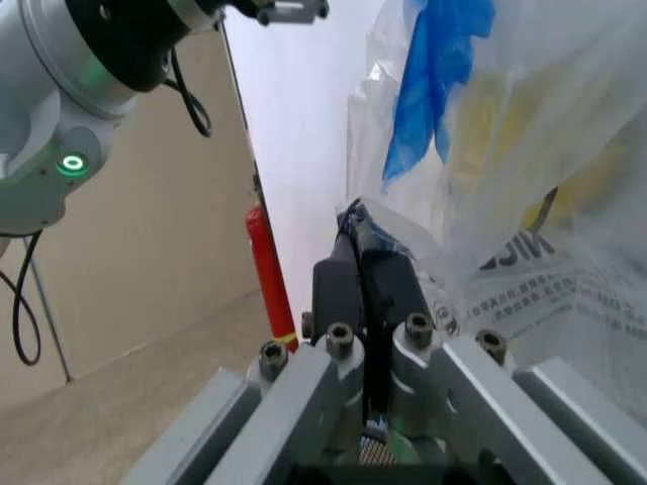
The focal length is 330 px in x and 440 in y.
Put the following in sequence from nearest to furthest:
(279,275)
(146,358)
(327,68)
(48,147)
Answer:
(48,147)
(327,68)
(279,275)
(146,358)

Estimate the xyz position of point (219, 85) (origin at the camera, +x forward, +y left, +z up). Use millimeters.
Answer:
(2188, 671, 805)

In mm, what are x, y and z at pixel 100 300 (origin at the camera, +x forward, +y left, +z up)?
(1967, 1331, -254)

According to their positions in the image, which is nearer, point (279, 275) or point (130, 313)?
point (279, 275)

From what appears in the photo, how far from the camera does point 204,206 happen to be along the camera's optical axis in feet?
7.17

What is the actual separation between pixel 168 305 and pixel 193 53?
1244mm

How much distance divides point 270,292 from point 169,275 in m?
1.35

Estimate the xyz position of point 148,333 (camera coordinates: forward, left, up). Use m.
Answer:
(2.072, 1.095, -0.426)

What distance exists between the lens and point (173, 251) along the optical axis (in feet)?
6.94

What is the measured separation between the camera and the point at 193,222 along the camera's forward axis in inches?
85.10

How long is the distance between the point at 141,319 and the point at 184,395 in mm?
1024

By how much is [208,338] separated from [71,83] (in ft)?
5.46

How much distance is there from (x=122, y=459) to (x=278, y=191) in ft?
2.60

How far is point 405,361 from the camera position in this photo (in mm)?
87

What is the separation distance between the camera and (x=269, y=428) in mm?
62

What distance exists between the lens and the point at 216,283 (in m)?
2.23

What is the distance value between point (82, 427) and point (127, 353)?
0.78 m

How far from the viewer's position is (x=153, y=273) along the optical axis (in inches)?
81.70

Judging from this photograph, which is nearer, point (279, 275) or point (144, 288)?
point (279, 275)

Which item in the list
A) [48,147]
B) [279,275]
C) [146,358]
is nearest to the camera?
[48,147]

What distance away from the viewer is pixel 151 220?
205.9cm

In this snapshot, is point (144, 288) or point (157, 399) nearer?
point (157, 399)

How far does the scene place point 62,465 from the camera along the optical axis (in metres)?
1.09
